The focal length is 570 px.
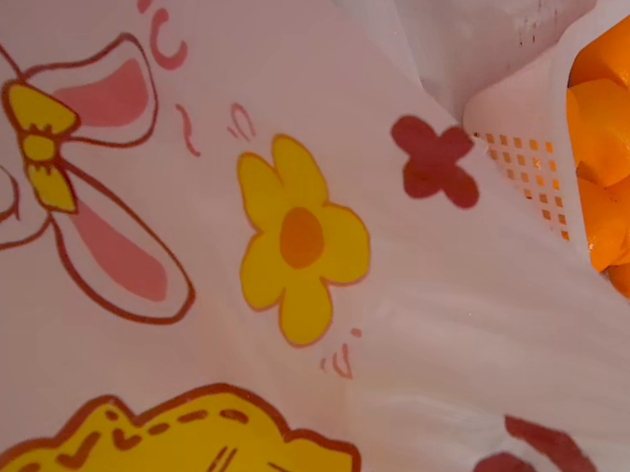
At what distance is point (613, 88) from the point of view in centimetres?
40.7

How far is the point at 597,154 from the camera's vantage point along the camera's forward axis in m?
0.392

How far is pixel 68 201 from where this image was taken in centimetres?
18.5

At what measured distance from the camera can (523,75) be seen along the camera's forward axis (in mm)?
318

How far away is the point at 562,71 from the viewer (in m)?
0.283

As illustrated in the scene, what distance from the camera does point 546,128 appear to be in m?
0.295
